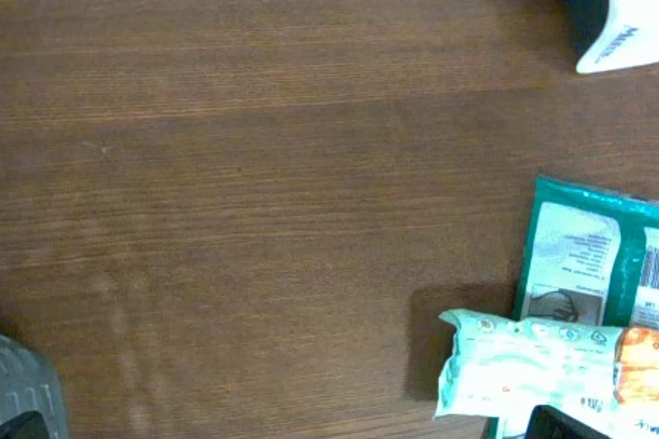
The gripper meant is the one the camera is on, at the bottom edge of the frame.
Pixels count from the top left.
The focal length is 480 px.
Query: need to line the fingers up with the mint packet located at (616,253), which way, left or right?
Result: right
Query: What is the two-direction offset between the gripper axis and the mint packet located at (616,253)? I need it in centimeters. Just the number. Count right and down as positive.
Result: (24.4, 7.5)
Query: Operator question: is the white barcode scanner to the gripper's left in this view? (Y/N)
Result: N.
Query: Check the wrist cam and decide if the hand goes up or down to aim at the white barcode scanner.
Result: up
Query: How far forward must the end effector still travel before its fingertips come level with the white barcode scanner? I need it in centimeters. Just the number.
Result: 30.8
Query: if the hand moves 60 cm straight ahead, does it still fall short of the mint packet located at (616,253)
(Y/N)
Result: N.
